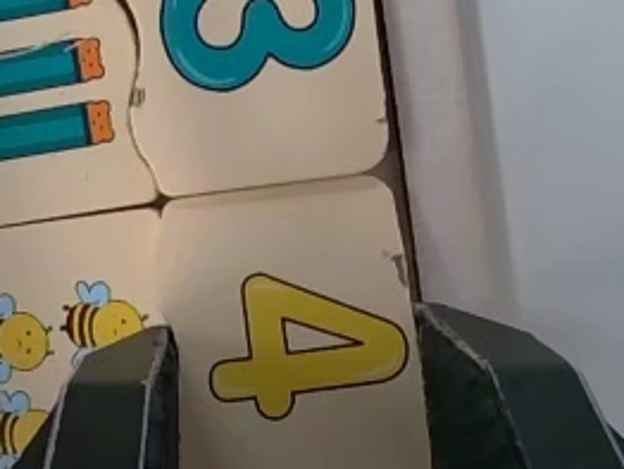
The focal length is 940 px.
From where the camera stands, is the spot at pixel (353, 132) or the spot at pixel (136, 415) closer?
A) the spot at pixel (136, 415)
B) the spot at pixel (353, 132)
A
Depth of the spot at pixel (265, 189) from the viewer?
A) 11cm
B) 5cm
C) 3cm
A
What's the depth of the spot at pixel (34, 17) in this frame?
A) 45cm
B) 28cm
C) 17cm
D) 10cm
D
